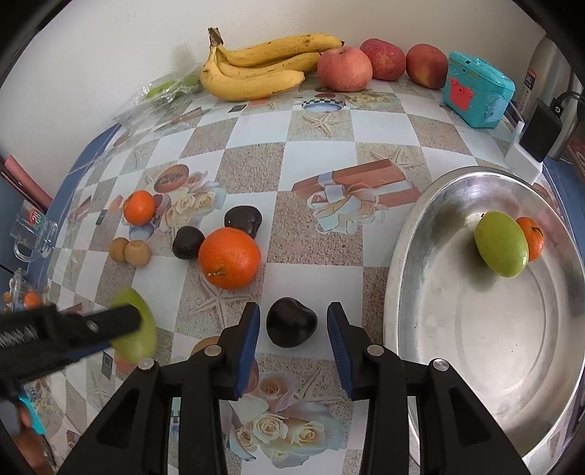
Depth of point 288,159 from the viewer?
19.1 cm

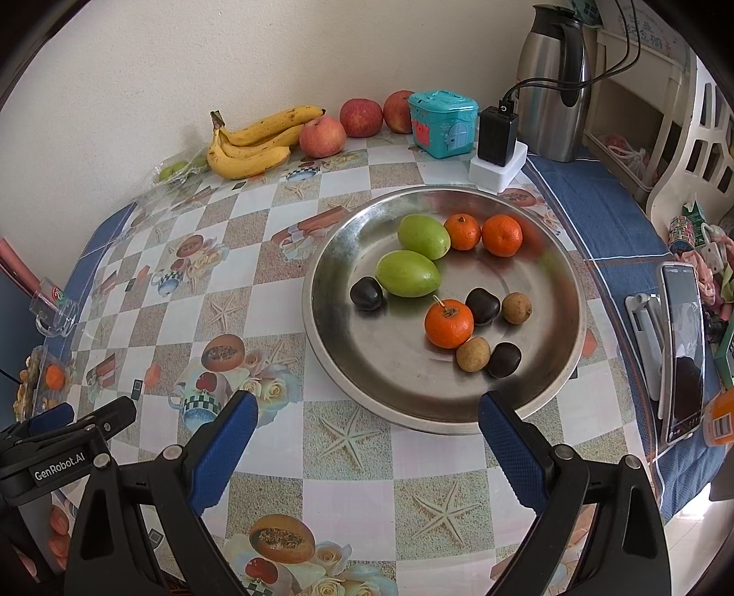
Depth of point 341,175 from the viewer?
34.7 cm

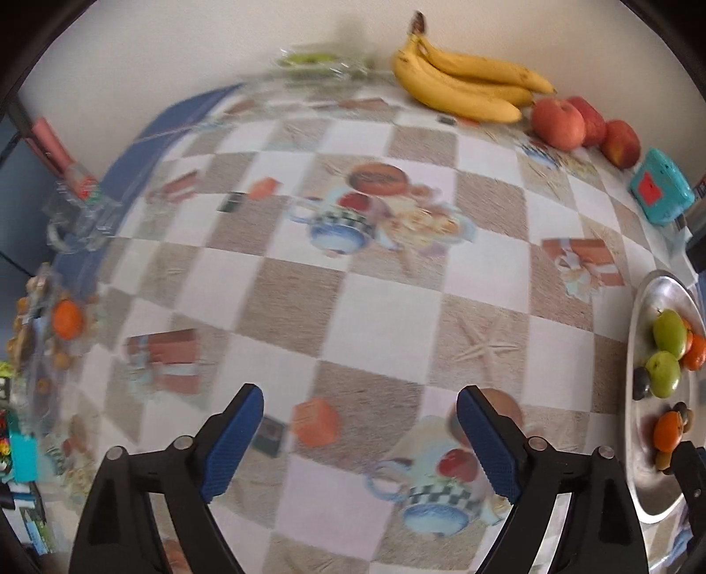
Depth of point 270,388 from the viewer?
15.9 cm

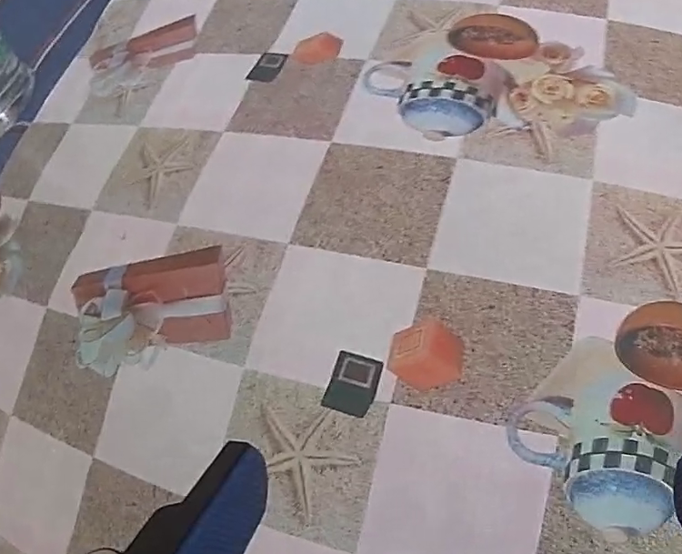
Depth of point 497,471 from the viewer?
19.4 cm

